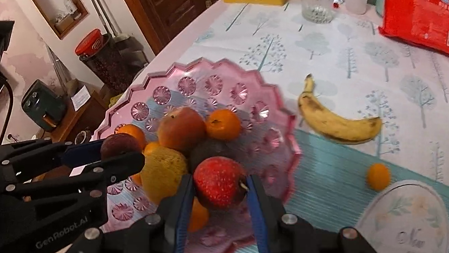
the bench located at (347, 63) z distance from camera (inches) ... 13
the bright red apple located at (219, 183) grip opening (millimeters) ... 29
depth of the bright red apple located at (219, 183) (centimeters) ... 11
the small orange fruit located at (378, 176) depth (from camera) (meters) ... 0.19
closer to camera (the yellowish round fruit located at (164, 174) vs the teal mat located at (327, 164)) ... yellowish round fruit
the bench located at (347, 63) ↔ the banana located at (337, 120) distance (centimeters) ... 16
